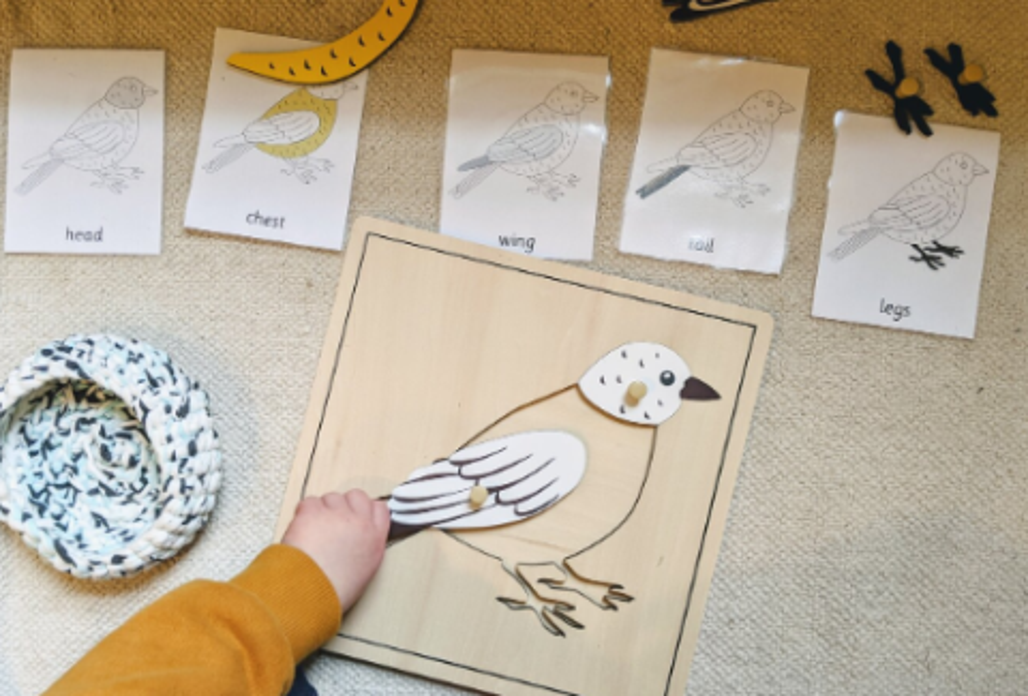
Lengthwise, the white bird head piece at (643, 384) comes in at around 8.1 cm.
The span of the white bird wing at (500, 474) along its longest direction is 11.5 cm.
Width-wise, the white bird wing at (500, 474) comes in at 4.7 cm.
To fit around the white bird head piece at (643, 384), the fingers should spread 4.6 cm.
The width of the white card with bird drawing at (906, 225) is 9.2 cm.
